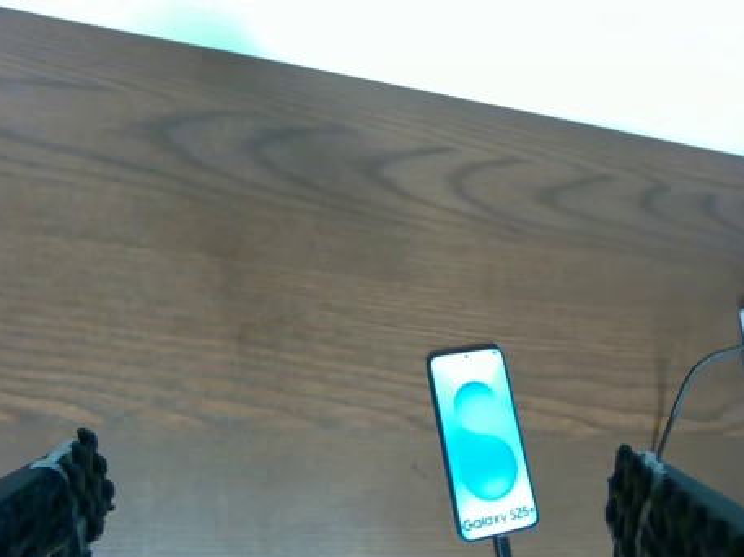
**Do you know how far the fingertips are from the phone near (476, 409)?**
39.5 centimetres

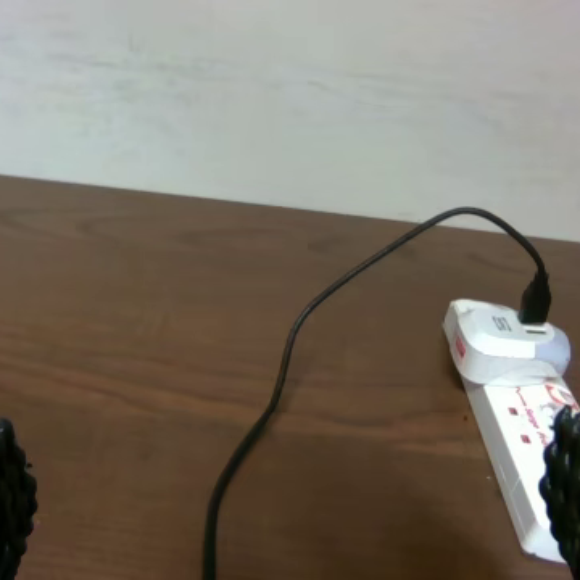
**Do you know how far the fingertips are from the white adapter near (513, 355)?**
27.5 centimetres

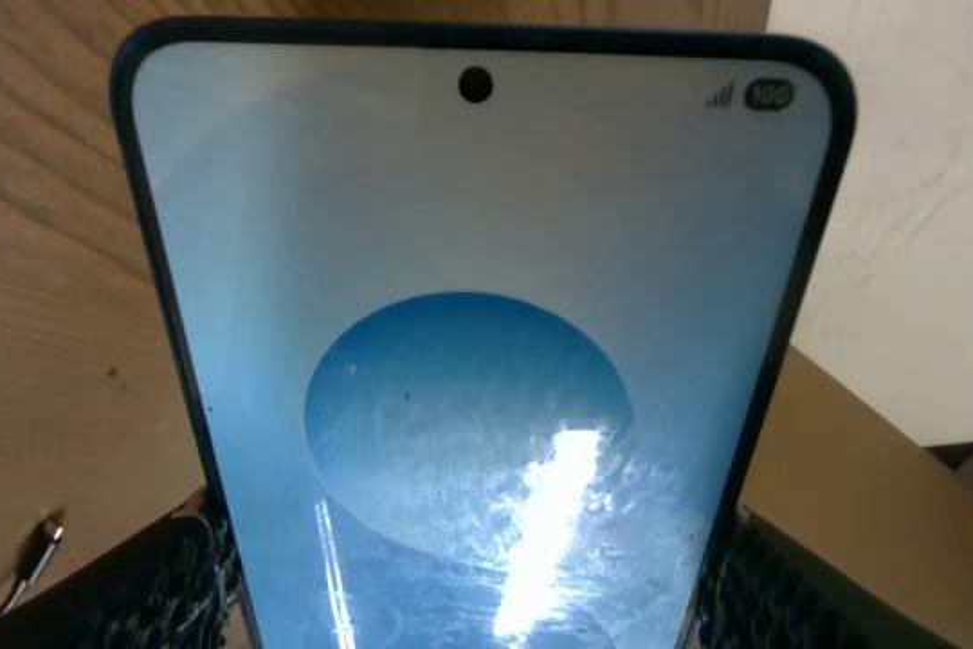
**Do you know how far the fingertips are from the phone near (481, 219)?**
5.5 centimetres

